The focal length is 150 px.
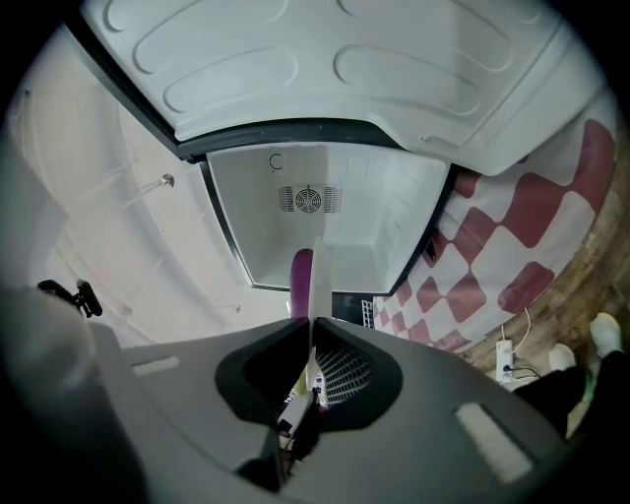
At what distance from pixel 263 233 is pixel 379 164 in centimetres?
41.1

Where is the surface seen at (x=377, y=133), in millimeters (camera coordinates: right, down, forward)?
(66, -124, 129)

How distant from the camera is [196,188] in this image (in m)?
2.339

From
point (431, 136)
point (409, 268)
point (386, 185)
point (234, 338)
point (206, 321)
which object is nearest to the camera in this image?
point (234, 338)

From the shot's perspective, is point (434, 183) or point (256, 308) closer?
point (434, 183)

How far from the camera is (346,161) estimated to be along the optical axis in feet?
1.276

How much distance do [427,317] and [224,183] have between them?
547 millimetres

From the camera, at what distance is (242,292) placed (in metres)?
3.387

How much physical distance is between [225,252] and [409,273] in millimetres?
3662

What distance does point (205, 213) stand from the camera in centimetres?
266.3

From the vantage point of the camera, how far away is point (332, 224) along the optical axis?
1.755ft

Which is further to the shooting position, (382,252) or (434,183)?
(382,252)

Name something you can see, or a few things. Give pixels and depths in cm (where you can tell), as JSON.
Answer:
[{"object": "power strip", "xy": [507, 370]}, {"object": "eggplant", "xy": [301, 278]}, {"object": "empty white fridge", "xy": [324, 221], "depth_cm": 53.0}]

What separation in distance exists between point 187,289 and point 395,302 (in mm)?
3550

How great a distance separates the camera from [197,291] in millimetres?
2681

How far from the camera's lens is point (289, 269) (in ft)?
1.602

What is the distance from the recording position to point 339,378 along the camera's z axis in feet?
0.260

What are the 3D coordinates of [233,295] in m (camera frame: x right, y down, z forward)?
(-2.087, 1.193, 3.402)
